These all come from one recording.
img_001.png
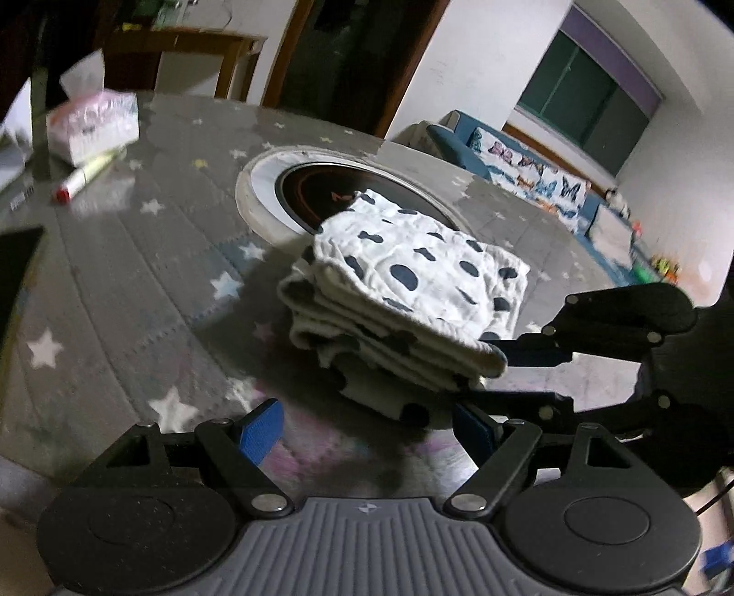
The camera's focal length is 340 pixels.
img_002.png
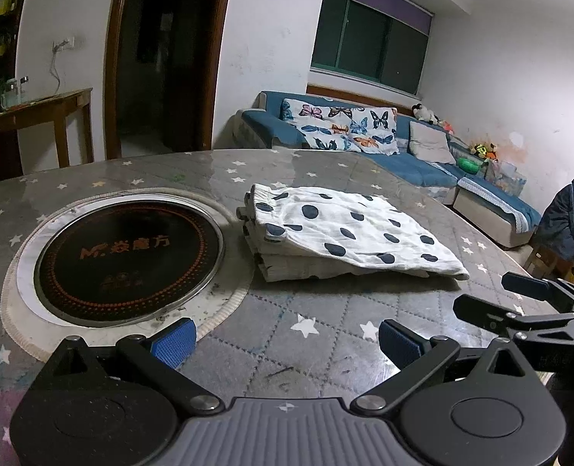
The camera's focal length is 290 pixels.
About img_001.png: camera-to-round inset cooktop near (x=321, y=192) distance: 0.4 m
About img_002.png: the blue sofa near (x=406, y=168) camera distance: 2.1 m
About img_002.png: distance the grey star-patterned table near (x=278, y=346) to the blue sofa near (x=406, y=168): 2.2 m
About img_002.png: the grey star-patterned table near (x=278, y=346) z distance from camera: 0.2 m
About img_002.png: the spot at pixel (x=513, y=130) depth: 2.2 m
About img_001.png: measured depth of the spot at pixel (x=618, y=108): 2.4 m
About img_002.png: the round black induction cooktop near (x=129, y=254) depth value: 0.3 m
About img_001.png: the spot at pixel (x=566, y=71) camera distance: 2.2 m
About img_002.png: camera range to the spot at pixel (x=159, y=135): 3.1 m
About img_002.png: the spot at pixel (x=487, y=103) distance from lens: 2.4 m
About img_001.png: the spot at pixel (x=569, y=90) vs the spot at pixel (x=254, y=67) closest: the spot at pixel (x=254, y=67)
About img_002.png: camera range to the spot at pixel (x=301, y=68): 2.1 m
